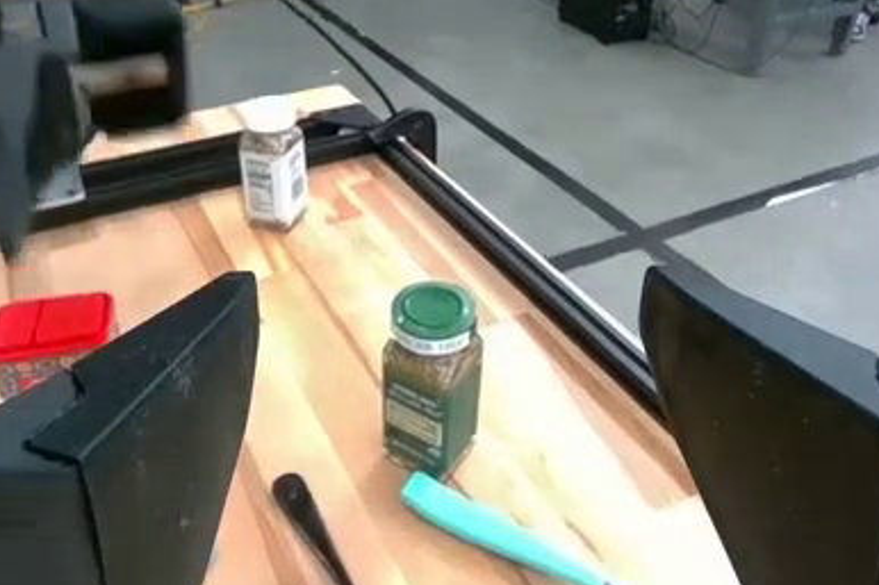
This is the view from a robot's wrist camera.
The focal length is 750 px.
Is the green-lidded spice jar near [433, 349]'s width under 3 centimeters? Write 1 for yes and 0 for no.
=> 0
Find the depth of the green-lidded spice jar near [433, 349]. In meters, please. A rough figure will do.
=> 0.37 meters
